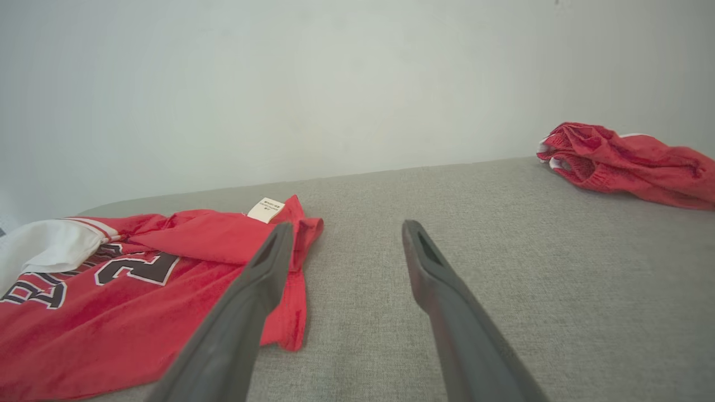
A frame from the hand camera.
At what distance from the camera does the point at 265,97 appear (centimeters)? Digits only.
55.7
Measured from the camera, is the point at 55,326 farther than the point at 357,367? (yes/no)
yes
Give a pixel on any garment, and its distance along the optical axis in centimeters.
167,279, 25.0 cm
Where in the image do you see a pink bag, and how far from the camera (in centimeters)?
not visible
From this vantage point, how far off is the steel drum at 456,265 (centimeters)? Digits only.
no steel drum in this image
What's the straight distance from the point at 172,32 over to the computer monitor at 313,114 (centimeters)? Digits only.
no computer monitor in view
